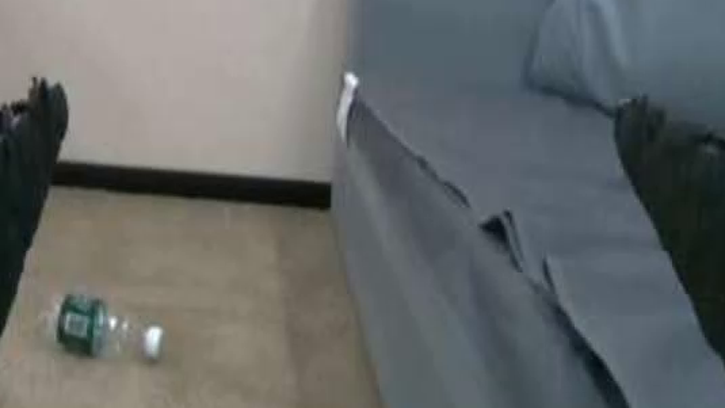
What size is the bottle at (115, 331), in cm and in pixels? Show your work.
Physical size ≈ 16.0 cm
Edges: (52, 319), (161, 341)
Size in the image = sqrt((161 - 52)^2 + (341 - 319)^2) = 111 px
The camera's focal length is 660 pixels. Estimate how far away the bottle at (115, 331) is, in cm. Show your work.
Distance = focal length * physical size / size in the image = 660 * 16.0 / 111 = 95.1 cm
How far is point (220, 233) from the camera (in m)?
1.379
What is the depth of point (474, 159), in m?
0.787
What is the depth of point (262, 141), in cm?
151.8
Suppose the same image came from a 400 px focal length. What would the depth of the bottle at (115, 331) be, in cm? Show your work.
Distance = focal length * physical size / size in the image = 400 * 16.0 / 111 = 57.7 cm
